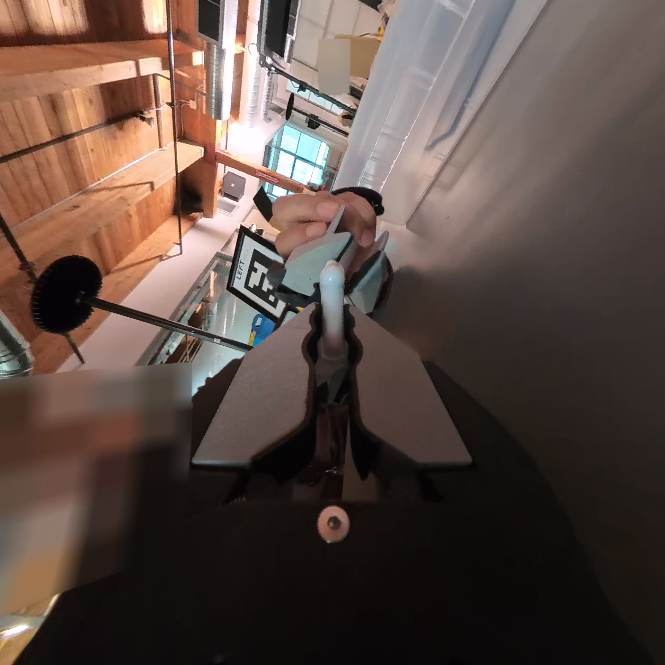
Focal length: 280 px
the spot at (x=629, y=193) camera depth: 10.8 centimeters.
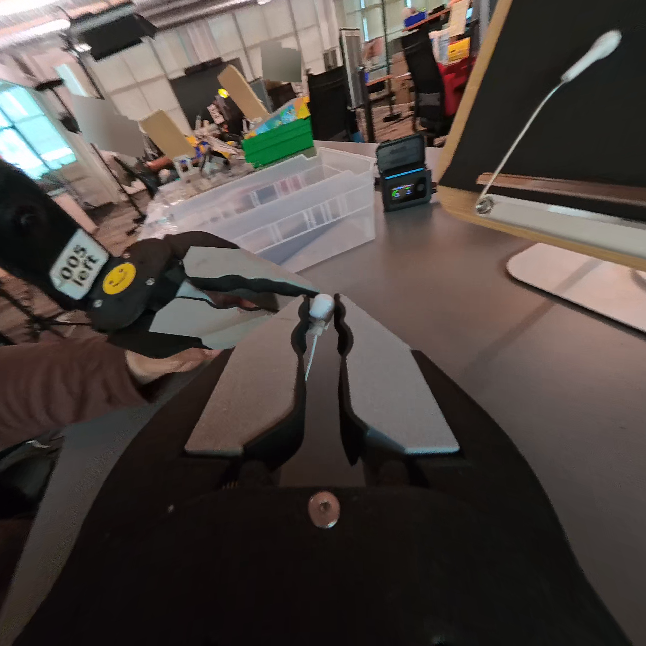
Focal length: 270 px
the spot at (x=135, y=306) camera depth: 17.6 centimeters.
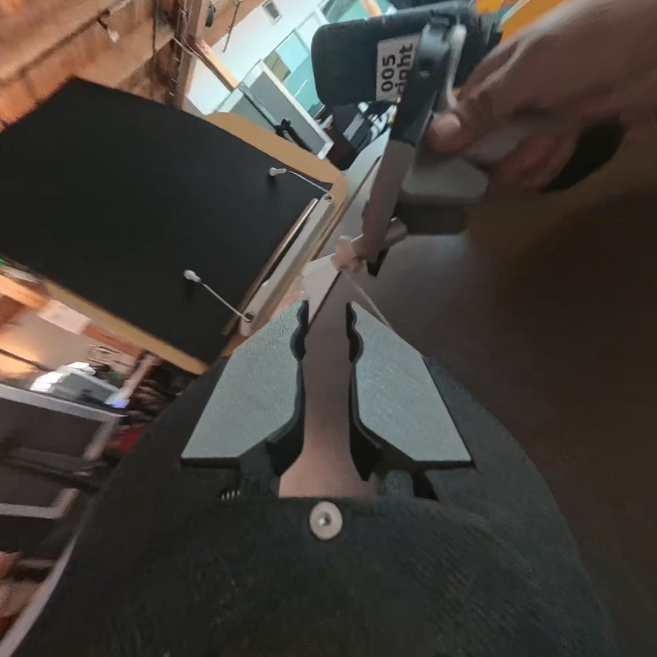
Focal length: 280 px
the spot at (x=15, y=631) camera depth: 22.7 centimeters.
